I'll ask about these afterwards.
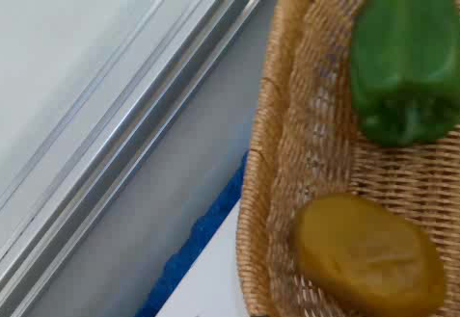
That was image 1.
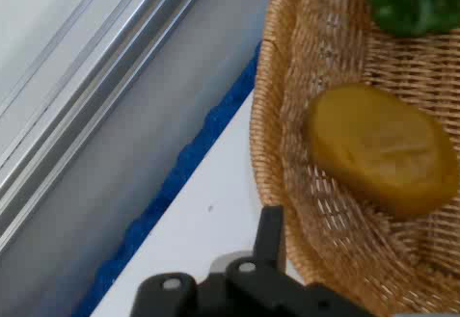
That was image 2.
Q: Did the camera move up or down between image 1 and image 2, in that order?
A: down
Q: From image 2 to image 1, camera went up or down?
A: up
